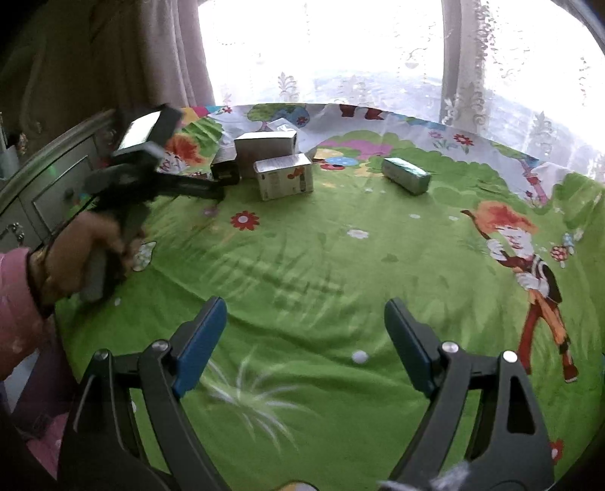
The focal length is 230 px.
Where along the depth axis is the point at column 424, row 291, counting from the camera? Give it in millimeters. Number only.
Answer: 170
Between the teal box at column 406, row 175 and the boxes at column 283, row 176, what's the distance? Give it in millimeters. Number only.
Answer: 161
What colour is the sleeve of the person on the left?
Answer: Pink
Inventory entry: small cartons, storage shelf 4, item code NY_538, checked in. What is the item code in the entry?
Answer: The item code is NY_538.
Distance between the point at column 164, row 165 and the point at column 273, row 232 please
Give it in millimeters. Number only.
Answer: 333
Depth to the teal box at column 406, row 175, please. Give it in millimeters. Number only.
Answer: 281
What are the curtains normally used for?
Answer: Covering windows and blocking light
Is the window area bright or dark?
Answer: Bright
